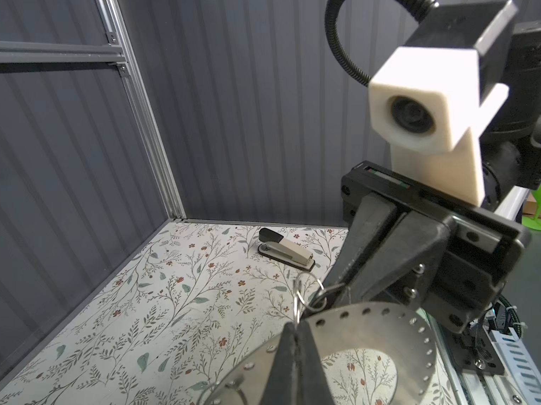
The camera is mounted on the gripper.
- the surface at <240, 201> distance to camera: 802 mm
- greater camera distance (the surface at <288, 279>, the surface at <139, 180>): The surface at <139, 180>
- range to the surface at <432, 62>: 76 mm
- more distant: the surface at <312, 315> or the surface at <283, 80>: The surface at <283, 80>
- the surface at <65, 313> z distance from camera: 565 mm
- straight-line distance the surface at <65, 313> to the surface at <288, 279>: 485 mm
